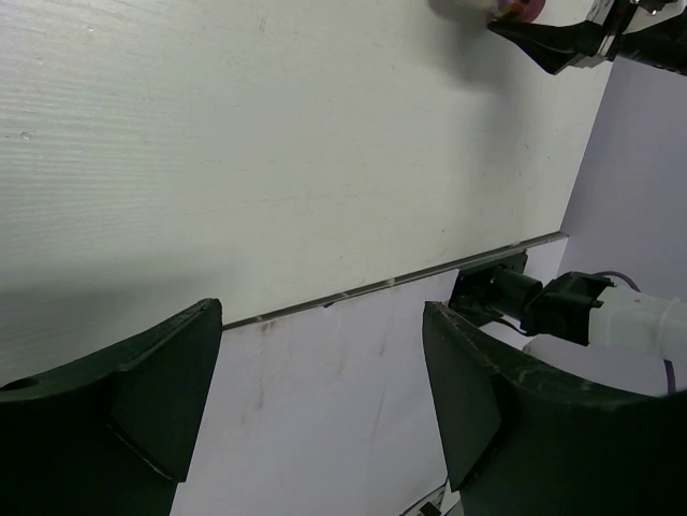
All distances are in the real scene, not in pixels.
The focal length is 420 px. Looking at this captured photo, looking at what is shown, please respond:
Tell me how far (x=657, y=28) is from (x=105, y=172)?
1.287 ft

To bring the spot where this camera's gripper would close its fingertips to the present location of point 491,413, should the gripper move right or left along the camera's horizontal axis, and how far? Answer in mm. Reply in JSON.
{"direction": "right", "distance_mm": 36}

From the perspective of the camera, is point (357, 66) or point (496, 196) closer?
point (357, 66)

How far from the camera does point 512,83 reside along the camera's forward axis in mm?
469

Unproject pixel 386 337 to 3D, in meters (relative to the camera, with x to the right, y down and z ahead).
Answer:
(0.057, 0.083, 0.470)

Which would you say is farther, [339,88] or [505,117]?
[505,117]

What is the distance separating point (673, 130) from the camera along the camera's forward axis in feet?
2.137

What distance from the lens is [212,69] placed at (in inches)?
9.54

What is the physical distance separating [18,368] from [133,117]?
15.0 centimetres

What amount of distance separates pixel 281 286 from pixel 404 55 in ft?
0.697

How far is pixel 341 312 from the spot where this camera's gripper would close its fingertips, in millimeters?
251

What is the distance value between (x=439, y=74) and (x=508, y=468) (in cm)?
37.4

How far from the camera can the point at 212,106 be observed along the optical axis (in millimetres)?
250

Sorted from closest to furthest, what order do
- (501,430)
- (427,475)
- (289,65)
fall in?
1. (501,430)
2. (289,65)
3. (427,475)

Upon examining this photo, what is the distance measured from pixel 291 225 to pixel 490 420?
256mm

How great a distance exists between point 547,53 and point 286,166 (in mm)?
263

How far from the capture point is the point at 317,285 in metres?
0.367

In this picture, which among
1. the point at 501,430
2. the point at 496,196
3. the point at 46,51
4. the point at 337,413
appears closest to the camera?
the point at 501,430

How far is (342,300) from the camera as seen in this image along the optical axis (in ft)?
1.291

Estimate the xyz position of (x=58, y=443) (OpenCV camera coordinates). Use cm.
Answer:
(-4.3, 2.8, 6.4)

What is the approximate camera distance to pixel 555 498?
64mm

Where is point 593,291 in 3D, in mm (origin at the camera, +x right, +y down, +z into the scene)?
(308, 35, 500)

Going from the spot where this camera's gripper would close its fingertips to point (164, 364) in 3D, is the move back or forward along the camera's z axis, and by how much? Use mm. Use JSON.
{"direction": "back", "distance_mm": 47}

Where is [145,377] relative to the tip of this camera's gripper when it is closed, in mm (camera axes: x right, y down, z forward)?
(-37, 9, -57)

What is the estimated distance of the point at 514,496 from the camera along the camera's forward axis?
0.247 feet

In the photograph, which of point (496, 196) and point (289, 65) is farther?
point (496, 196)

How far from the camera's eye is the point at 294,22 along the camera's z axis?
26.6 cm
